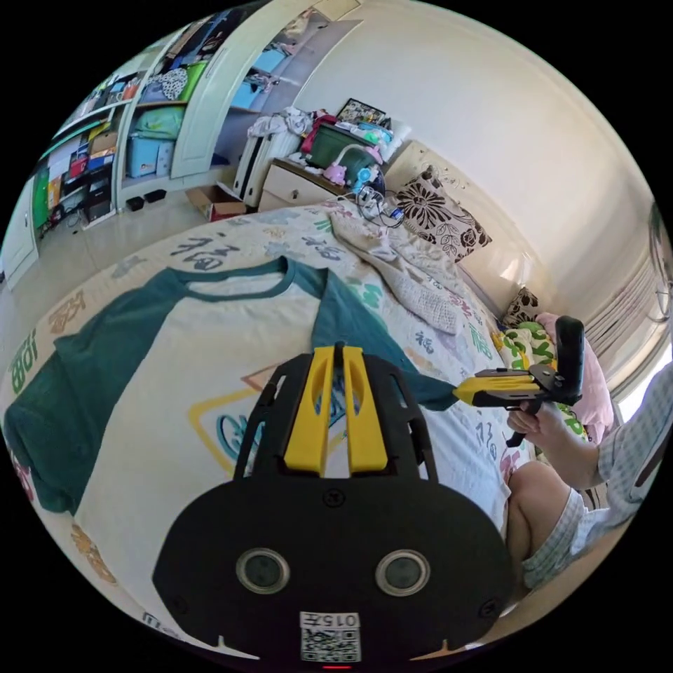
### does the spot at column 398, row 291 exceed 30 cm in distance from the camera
yes

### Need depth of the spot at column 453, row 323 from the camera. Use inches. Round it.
21 in

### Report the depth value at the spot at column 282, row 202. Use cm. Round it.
107 cm

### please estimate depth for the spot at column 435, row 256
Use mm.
921 mm

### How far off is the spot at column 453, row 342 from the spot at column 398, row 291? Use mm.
246 mm

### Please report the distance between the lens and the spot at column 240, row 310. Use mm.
257 mm

